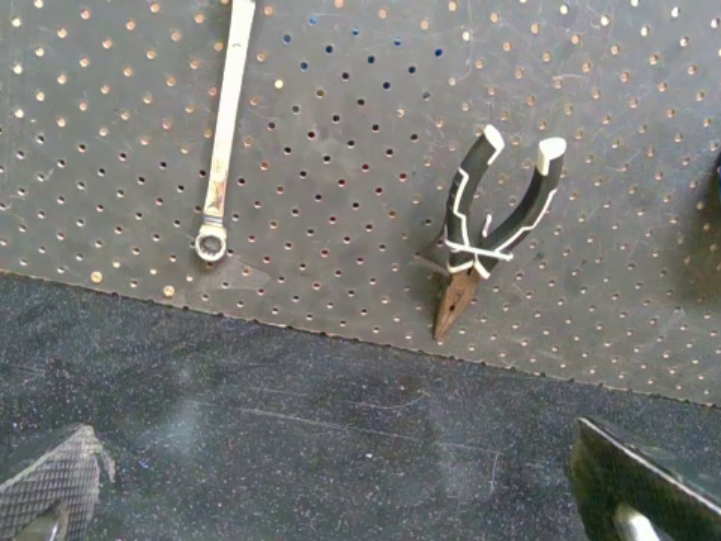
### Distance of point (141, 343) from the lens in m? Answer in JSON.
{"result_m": 0.315}

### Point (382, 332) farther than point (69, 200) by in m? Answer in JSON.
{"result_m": 0.064}

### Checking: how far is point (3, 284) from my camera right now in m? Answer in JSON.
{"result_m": 0.324}

